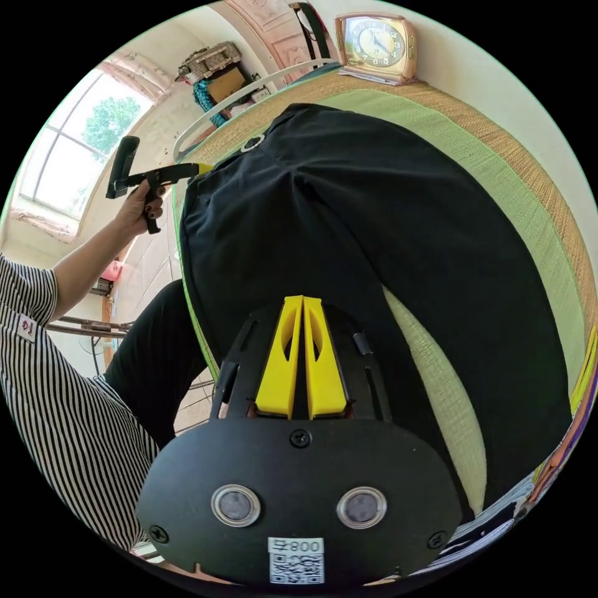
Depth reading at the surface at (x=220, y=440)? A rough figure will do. 41mm
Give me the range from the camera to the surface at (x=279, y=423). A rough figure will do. 48mm
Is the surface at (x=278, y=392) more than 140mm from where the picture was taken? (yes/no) no
